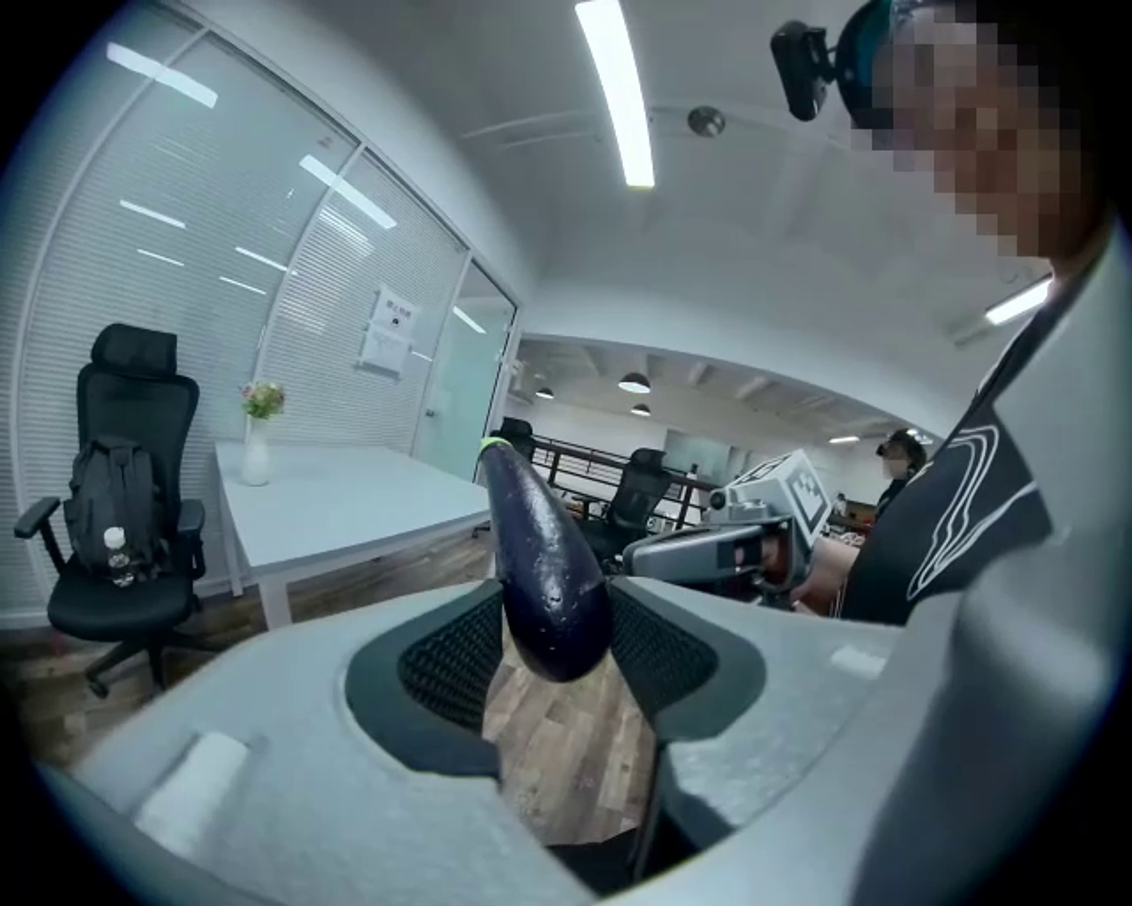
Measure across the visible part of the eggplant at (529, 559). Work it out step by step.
Actual size ≈ 3.9 cm
Edge pixels: (495, 567), (590, 547)
Size in the image = √((590 − 495)² + (567 − 547)²) = 97 px
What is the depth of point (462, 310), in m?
2.02
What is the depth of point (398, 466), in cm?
123.3
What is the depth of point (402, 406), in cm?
166.5
